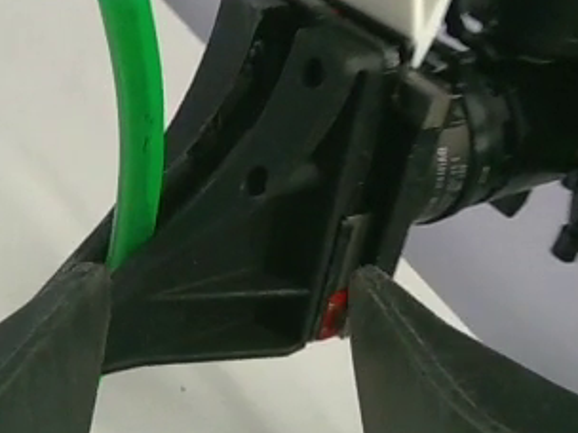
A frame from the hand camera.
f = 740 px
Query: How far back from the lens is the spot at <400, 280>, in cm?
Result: 70.5 cm
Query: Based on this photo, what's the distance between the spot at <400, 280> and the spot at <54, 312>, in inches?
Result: 24.0 in
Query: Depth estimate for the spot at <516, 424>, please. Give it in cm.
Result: 7.5 cm
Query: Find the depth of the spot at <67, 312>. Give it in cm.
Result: 11.4 cm
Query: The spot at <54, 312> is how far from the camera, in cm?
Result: 11.4 cm
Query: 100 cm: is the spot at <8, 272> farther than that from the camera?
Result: no
